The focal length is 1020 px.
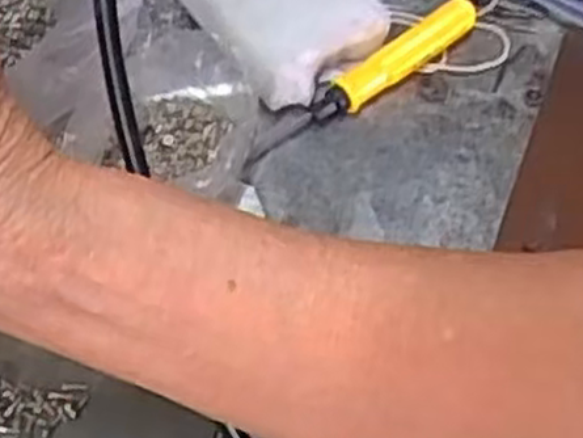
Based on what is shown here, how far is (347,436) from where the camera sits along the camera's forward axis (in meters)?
0.28

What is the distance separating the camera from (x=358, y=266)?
274 mm

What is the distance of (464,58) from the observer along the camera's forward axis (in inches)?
17.00

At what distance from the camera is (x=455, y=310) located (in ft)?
0.90

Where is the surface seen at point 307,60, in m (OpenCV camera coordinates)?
(0.005, -0.061, 0.404)

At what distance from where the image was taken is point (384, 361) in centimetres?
27.0

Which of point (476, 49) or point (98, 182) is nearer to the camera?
point (98, 182)

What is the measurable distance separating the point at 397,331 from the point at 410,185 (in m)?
0.14

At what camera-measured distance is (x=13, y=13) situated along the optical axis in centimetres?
44.3

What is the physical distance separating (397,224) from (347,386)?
0.13 metres

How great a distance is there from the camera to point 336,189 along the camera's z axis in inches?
15.76

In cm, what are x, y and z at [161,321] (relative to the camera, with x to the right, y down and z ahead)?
(-3.4, 2.7, 26.3)

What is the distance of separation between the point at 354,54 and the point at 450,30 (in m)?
0.04

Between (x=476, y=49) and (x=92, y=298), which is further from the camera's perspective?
(x=476, y=49)

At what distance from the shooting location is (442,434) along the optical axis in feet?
0.90

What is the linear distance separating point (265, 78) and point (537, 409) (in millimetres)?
180

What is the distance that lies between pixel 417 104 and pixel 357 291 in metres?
0.17

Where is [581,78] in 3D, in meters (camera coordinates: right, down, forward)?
(0.118, -0.057, 0.442)

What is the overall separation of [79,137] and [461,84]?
0.508ft

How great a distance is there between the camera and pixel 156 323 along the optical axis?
0.26m
